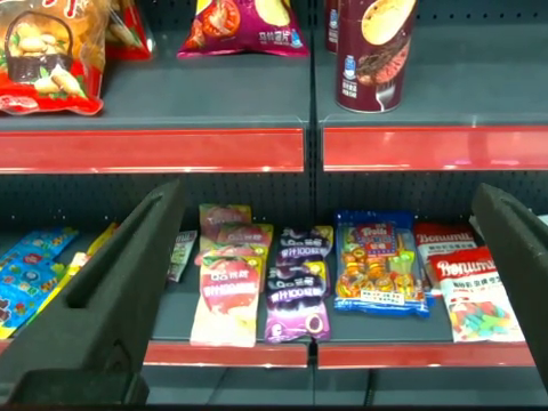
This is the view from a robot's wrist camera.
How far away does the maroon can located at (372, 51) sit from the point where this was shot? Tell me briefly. About 31.0 cm from the camera.
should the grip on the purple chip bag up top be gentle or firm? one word Gentle
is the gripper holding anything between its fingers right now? No, it's not gripping anything.
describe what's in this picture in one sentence Two dark gripper fingers in front of dark store-style shelves with red edge strips, holding packaged snacks and candy.
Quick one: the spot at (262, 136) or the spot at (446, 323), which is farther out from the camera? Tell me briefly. The spot at (446, 323), I'd say.
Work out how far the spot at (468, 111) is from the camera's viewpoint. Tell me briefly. Roughly 32.0 cm from the viewpoint.
